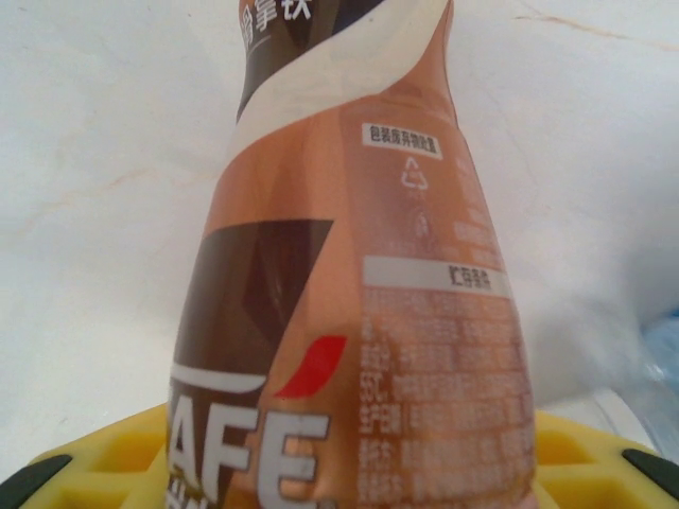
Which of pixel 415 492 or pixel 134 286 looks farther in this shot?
pixel 134 286

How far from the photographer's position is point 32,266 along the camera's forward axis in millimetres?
110

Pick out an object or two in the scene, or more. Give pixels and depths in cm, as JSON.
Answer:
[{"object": "coffee bottle", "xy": [350, 319], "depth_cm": 4.8}]

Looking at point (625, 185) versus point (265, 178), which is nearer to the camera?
point (265, 178)

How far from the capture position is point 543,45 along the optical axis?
0.121 m

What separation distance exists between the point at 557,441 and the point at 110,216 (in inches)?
4.52

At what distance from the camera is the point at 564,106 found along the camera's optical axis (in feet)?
0.395

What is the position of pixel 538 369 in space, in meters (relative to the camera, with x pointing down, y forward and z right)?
(0.033, 0.118, 0.056)

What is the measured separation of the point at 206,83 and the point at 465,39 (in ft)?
0.244

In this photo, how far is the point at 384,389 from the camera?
0.153 feet

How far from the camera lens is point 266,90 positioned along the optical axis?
0.067 metres

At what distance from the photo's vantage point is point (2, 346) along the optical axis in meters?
0.109

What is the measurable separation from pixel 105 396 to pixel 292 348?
0.089 m

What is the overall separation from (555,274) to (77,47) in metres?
0.147

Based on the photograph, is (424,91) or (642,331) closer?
(424,91)

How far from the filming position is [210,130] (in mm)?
114

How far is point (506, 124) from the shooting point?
11.9 centimetres

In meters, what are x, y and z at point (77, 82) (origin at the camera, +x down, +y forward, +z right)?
(-0.047, 0.112, -0.071)
